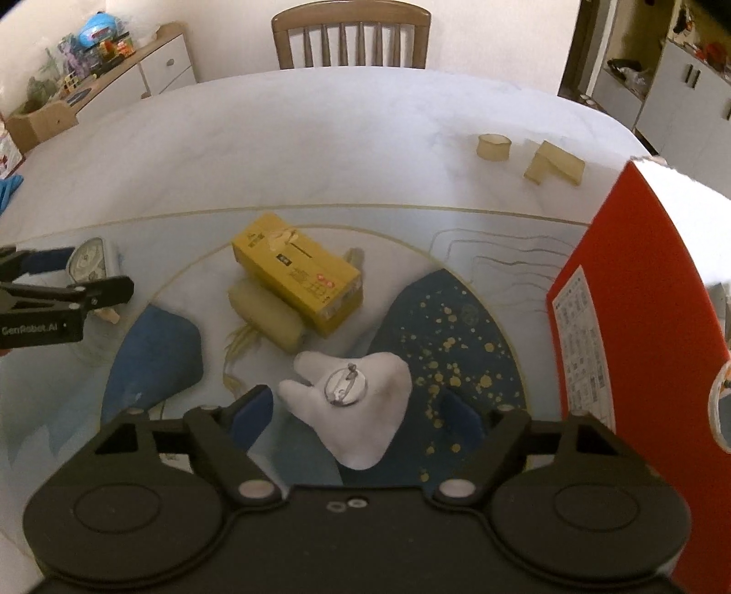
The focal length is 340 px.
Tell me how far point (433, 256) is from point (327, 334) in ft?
0.281

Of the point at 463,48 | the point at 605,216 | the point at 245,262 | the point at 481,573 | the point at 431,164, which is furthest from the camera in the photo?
the point at 463,48

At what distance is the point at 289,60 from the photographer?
2.679ft

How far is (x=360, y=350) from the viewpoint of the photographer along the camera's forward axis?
0.599ft

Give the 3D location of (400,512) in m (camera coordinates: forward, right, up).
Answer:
(0.051, 0.007, -0.035)

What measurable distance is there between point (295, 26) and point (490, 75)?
670 millimetres

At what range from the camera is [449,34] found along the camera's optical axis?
0.796m

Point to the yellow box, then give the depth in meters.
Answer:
(297, 273), 0.169 meters

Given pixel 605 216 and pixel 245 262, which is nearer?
pixel 605 216

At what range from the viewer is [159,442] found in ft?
0.244

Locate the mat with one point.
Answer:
(151, 357)

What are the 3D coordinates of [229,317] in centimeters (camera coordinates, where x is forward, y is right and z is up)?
(19.4, -7.8, -0.3)

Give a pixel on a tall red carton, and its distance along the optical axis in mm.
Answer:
[640,273], 102 mm

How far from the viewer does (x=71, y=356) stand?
0.594 ft

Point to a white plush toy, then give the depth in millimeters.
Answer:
(357, 402), 141 millimeters

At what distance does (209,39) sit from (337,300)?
119.9cm

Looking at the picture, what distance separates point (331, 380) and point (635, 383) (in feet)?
0.432

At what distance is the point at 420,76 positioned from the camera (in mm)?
367

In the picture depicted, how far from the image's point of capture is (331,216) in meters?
0.233

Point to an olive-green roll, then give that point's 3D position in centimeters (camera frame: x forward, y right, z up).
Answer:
(270,315), at (17.1, -4.6, -0.2)

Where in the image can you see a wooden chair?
(352, 13)

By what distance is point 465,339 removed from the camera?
0.184m

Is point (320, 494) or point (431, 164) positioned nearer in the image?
point (320, 494)
